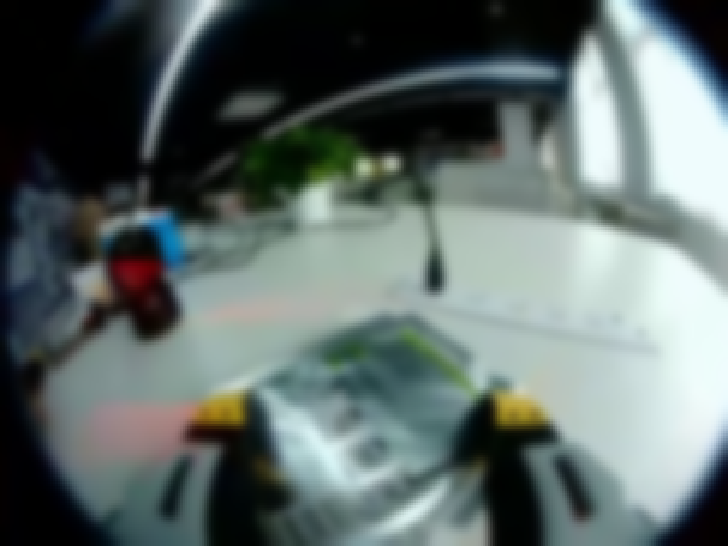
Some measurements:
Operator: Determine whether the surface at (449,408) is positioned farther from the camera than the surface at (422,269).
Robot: No
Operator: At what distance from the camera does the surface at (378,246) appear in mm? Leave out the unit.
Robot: 405
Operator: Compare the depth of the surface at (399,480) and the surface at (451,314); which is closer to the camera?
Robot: surface at (399,480)
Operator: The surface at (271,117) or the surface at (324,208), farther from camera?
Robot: surface at (271,117)
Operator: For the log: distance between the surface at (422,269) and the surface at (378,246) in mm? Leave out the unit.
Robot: 127
